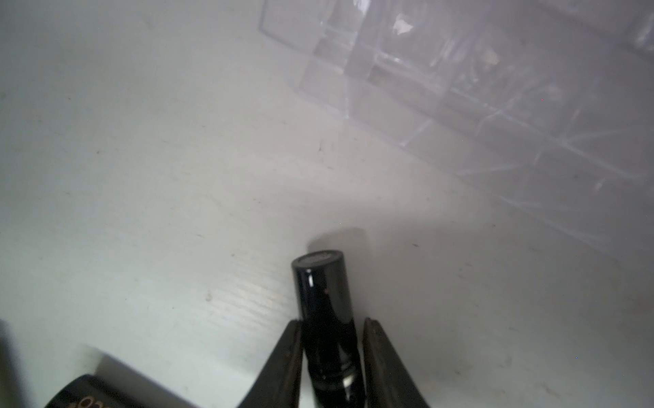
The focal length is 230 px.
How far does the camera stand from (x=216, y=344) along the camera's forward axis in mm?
102

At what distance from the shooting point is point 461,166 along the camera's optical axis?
0.296 ft

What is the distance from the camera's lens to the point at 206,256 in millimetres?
100

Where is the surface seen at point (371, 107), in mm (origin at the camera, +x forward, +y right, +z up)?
(91, 17, 35)

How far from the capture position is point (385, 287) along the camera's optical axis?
9.6cm

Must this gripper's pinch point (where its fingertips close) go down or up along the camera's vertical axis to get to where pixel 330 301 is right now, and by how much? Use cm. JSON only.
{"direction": "up", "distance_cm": 1.9}

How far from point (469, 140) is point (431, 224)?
0.03 m

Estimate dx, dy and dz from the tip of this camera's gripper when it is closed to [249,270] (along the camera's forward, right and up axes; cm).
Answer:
(0.4, -3.5, 2.3)

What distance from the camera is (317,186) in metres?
0.10

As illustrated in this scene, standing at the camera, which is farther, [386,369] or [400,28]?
[400,28]

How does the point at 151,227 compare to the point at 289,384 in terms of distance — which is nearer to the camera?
the point at 289,384

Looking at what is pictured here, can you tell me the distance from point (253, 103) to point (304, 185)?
0.04m

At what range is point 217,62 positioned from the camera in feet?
0.31

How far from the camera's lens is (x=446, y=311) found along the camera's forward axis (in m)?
0.10

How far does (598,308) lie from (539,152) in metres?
0.06

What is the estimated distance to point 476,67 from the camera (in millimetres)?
87

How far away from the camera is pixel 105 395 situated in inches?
3.85

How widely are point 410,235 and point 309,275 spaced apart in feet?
0.14

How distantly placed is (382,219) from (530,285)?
0.209 ft

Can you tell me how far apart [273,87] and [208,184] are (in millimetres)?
47

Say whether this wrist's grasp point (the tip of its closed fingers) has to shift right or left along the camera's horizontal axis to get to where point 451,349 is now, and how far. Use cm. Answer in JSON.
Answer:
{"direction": "right", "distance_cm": 5.0}

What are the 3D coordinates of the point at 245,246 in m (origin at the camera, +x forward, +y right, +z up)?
(0.098, -0.036, -0.018)

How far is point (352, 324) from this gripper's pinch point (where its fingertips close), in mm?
16

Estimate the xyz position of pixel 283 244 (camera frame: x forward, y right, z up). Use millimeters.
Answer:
(97, -19, -17)

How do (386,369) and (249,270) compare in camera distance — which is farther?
(249,270)
